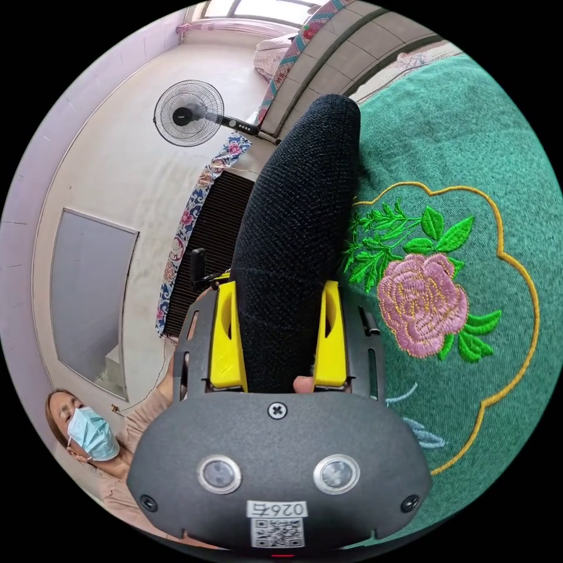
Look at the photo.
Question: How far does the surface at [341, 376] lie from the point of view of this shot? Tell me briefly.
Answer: Depth: 2.4 inches.

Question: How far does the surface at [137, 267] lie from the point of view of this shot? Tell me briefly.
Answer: Depth: 38.6 inches.

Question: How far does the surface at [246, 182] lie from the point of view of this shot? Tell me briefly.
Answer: Depth: 40.5 inches.

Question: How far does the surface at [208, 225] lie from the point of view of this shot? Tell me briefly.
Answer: Depth: 40.1 inches.

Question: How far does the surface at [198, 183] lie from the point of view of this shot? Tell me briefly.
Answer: Depth: 36.3 inches.

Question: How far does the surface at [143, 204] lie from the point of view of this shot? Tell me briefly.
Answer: Depth: 35.3 inches.

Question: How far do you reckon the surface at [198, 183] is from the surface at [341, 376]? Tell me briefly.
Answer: Roughly 50.7 inches.

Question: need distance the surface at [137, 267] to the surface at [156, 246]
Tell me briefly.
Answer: I'd say 9.1 inches.

